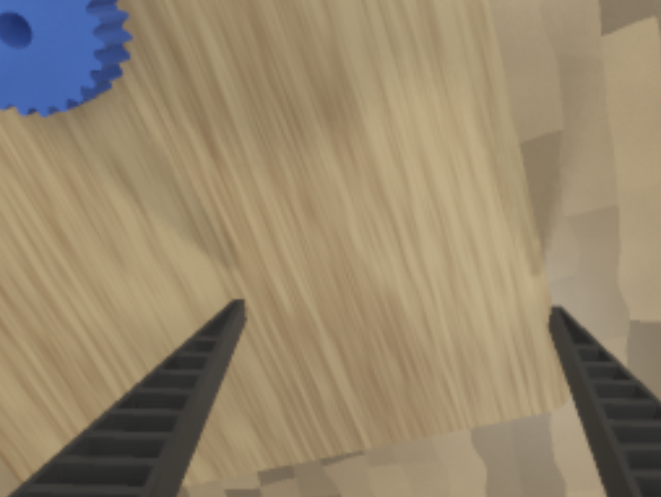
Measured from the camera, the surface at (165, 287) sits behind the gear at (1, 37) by 5.1 centimeters.
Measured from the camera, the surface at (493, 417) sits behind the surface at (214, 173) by 3.4 centimeters.
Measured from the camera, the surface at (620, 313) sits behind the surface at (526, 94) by 3.1 centimeters.
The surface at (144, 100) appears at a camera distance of 16.7 centimeters.
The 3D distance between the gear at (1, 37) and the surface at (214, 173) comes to 6.3 centimeters.
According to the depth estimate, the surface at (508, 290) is 18.3 centimeters from the camera.
